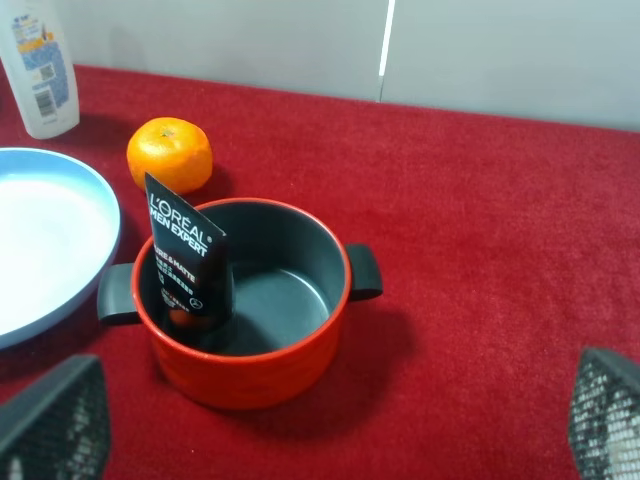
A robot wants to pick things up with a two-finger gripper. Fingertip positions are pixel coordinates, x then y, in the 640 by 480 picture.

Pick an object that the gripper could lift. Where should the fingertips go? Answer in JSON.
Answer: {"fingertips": [[140, 203], [239, 268]]}

